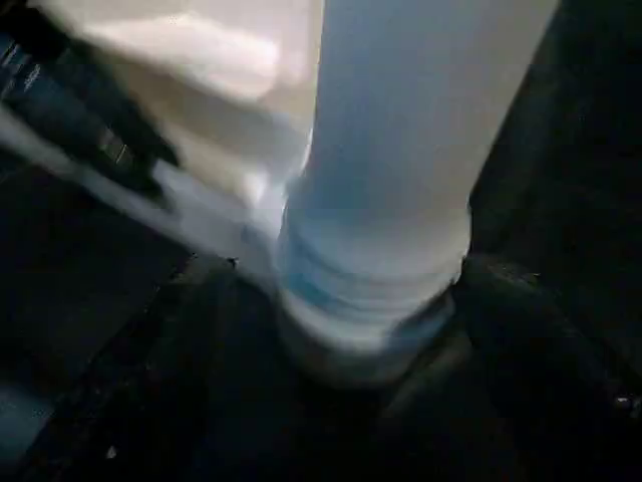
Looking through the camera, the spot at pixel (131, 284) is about 15.3 cm away.
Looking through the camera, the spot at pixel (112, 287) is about 15.1 cm away.
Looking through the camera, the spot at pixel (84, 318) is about 14.2 cm away.
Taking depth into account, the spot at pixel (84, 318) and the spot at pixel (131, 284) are 2.0 cm apart.
